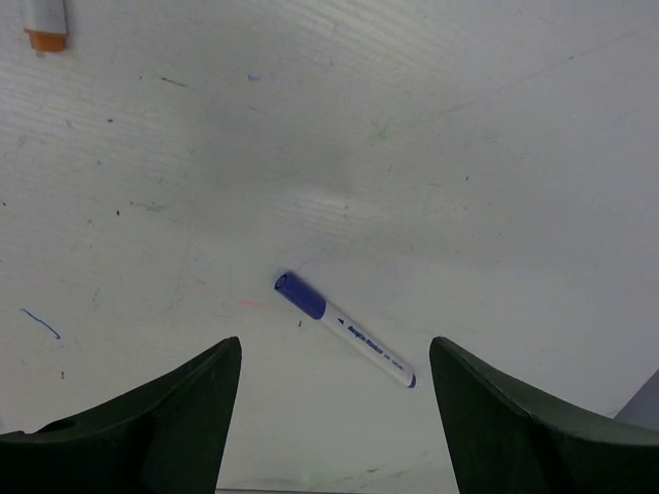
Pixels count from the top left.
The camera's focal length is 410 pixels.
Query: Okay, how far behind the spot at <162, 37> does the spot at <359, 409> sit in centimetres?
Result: About 14.1 cm.
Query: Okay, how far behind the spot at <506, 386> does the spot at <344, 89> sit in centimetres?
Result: About 8.4 cm.
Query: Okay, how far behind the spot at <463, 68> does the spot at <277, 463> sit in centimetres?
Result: About 13.1 cm.
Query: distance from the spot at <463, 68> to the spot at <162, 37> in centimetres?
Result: About 12.9 cm.
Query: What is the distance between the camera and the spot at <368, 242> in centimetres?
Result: About 22.3 cm.
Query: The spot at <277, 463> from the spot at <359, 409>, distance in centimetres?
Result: About 8.2 cm.
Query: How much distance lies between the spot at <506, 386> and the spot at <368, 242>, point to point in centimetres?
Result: About 13.5 cm.
